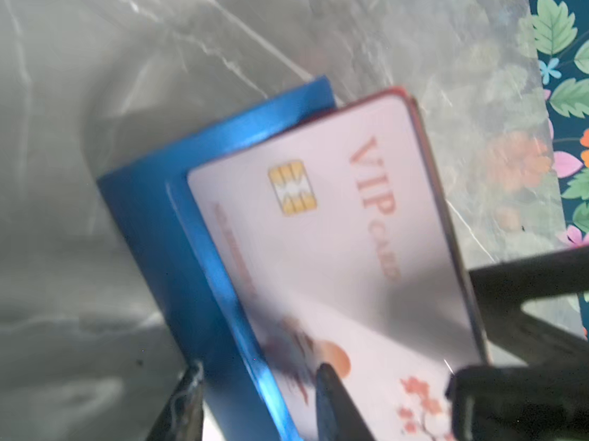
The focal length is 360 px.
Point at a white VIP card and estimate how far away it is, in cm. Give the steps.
Location: (330, 230)
Endpoints: (258, 339), (453, 258)
Size in pixels = sqrt((453 - 258)^2 + (339 - 258)^2) = 211 px
Actual size ≈ 5.1 cm
Distance from the camera = focal length * actual size / size in pixels = 360 * 5.1 / 211 = 8.7 cm
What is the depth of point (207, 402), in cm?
10.3
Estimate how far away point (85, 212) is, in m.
0.088
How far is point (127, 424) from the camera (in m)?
0.090
